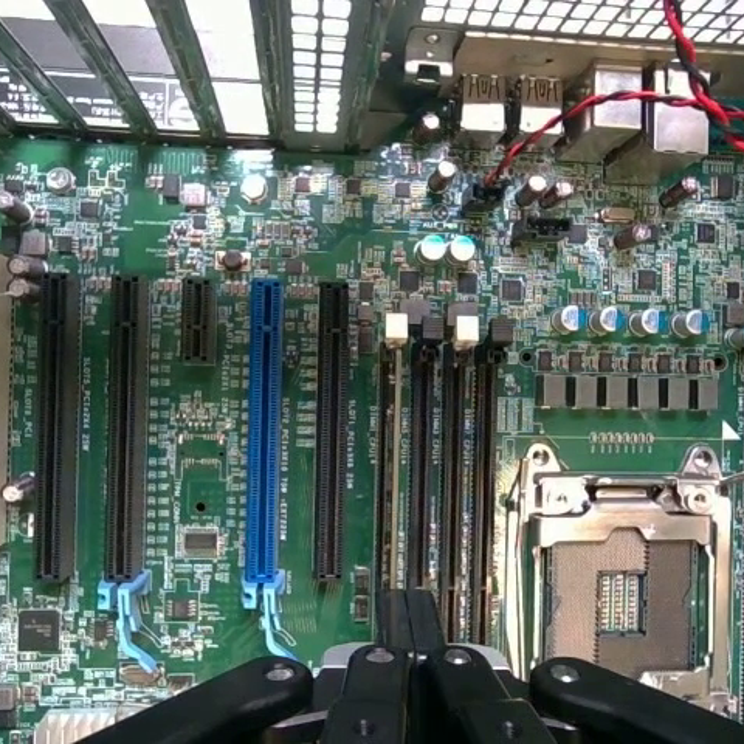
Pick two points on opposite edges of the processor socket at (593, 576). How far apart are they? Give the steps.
Real span ≈ 7.8 cm
Edges: (504, 576), (729, 578)
Apparent span = √((729 − 504)² + (578 − 576)²) = 225 px
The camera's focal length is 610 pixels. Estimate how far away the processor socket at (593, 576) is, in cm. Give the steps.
Depth = focal length × real span ÷ apparent span = 610 × 7.8 ÷ 225 = 21.1 cm
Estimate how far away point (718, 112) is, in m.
0.10
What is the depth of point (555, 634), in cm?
19.7
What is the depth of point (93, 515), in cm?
18.6
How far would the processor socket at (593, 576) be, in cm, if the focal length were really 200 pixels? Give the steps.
Depth = focal length × real span ÷ apparent span = 200 × 7.8 ÷ 225 = 6.9 cm
